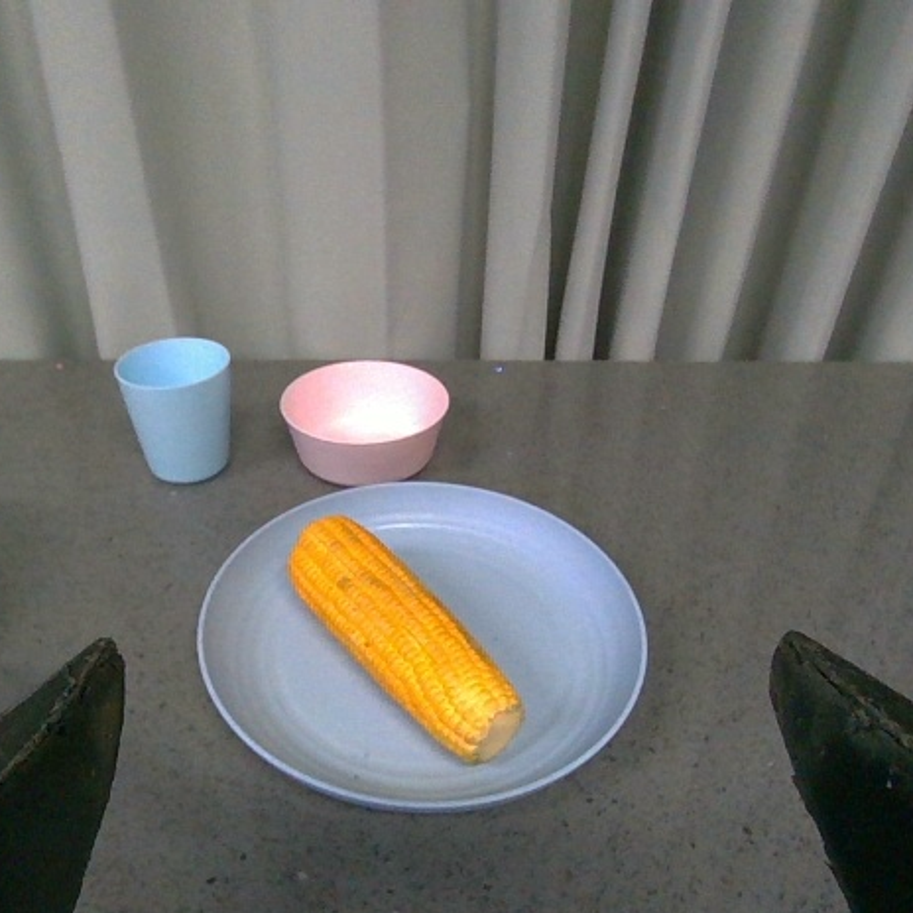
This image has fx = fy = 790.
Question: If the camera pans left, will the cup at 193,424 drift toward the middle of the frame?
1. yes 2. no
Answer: 1

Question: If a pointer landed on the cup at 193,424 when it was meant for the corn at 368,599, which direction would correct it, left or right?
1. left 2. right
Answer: 2

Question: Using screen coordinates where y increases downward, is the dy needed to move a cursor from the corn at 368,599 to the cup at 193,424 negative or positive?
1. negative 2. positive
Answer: 1

